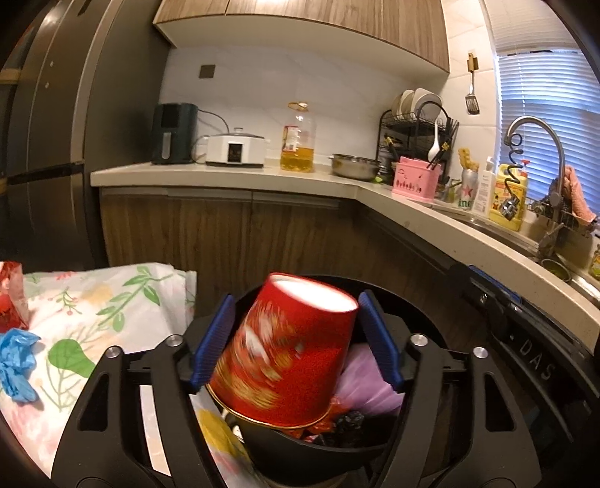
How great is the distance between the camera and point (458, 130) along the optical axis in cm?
83.7

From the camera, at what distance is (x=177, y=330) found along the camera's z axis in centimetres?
28.9

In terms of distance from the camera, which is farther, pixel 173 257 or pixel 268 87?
pixel 268 87

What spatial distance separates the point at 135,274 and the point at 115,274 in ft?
0.162

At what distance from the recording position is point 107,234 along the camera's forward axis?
66.8 cm

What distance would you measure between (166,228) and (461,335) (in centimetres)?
86.4

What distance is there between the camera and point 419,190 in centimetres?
66.2

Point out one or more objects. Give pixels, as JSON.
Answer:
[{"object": "black bin", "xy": [318, 450]}]

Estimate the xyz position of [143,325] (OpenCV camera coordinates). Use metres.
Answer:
(-0.214, 0.120, 0.247)

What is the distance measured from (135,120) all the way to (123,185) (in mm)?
453

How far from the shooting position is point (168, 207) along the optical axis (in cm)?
68.1

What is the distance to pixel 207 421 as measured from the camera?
15.7cm

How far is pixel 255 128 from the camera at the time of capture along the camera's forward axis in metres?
1.123

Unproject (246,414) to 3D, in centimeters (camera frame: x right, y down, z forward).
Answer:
(-2.5, 8.7, 8.7)

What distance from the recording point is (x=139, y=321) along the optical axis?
9.88 inches

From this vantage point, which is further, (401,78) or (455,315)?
(401,78)

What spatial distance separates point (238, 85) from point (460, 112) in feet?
3.893

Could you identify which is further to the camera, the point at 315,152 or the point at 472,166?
the point at 315,152
